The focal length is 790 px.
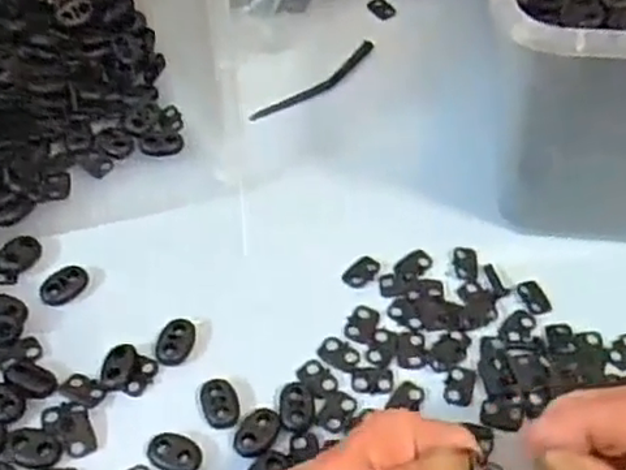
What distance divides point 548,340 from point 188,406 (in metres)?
0.16

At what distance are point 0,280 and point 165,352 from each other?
8.4 cm

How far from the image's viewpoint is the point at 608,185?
15.38 inches

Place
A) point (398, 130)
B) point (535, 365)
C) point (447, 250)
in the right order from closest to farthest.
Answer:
point (535, 365) → point (447, 250) → point (398, 130)

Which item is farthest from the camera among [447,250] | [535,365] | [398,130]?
[398,130]

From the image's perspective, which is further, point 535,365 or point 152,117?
point 152,117

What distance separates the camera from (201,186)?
40.5 centimetres

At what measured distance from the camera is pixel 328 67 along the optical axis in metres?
0.46

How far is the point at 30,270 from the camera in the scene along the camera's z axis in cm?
37.3

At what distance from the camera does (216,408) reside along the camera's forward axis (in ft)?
1.09

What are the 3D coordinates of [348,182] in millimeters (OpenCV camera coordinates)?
(18, -27, 406)

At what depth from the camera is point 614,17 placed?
0.36 metres

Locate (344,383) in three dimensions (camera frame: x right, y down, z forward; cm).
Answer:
(1.4, 6.4, 34.3)

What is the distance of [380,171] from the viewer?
1.343 ft

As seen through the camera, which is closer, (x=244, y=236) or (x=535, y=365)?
(x=535, y=365)

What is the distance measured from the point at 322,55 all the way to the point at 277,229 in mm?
123

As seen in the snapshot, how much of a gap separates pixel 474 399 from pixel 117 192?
0.653 feet

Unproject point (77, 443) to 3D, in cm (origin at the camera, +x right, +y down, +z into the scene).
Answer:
(-9.5, 8.4, 32.6)

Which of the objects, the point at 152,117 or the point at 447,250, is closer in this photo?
the point at 447,250

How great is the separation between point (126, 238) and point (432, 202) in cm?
15.0

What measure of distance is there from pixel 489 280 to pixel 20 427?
21.5 cm

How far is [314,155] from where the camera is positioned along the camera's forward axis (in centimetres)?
41.5

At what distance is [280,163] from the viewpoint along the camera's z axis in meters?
0.41
